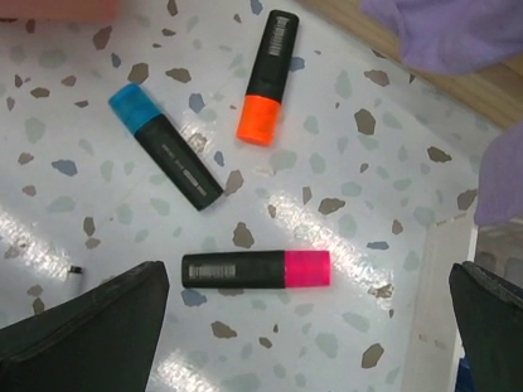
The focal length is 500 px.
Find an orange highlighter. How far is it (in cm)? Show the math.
Location: (271, 64)
Endpoints: (253, 73), (284, 81)
Apparent size = √((284 − 253)² + (81 − 73)²) = 32 px
True size ≈ 2.4 cm
Distance from the camera = focal length × true size ÷ apparent size = 500 × 2.4 ÷ 32 = 37.5 cm
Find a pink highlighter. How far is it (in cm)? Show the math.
Location: (246, 269)
Endpoints: (182, 269), (330, 269)
Apparent size = 330 − 182 = 148 px
True size ≈ 10.5 cm
Distance from the camera = focal length × true size ÷ apparent size = 500 × 10.5 ÷ 148 = 35.5 cm
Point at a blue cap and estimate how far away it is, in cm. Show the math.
Location: (131, 105)
Endpoints: (120, 117), (148, 96)
Apparent size = √((148 − 120)² + (117 − 96)²) = 35 px
True size ≈ 2.6 cm
Distance from the camera = focal length × true size ÷ apparent size = 500 × 2.6 ÷ 35 = 37.1 cm
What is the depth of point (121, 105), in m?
0.36
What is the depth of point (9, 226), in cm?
35.6
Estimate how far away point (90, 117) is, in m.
0.37
